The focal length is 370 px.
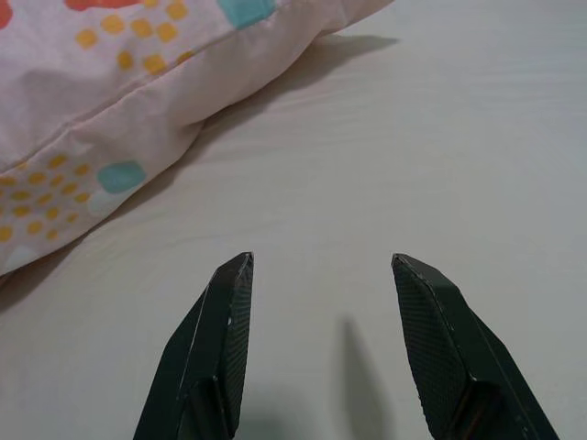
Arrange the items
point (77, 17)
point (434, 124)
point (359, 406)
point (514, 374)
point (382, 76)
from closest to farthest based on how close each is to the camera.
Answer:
point (514, 374) < point (359, 406) < point (77, 17) < point (434, 124) < point (382, 76)

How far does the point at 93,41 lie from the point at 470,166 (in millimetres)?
216

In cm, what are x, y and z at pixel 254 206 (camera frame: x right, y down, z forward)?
(-2.3, -0.6, 22.6)

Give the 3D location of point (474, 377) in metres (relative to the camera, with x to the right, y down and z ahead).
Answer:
(0.032, 0.028, 0.066)

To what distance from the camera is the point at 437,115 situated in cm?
27.5

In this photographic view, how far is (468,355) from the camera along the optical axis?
0.070m

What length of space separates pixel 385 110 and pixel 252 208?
134mm

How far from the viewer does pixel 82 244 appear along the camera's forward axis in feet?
0.746

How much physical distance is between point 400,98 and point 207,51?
15.9cm

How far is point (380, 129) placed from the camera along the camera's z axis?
0.878 ft

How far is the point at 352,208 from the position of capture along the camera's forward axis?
0.708ft

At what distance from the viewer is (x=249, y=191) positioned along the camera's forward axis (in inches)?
9.27

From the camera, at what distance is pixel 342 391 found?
151 millimetres

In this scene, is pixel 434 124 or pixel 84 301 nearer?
pixel 84 301

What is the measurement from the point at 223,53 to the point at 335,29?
12.5 centimetres

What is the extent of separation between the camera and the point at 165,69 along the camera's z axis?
0.637 feet

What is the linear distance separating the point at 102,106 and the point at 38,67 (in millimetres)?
28

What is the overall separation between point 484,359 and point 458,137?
0.216m

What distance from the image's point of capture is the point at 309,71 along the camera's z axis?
0.328m

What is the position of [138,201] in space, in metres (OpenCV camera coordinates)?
(-0.100, -0.010, 0.245)

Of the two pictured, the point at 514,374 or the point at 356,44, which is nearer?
the point at 514,374

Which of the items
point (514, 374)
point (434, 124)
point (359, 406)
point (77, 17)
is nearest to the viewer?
point (514, 374)

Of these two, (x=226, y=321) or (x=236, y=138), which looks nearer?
(x=226, y=321)
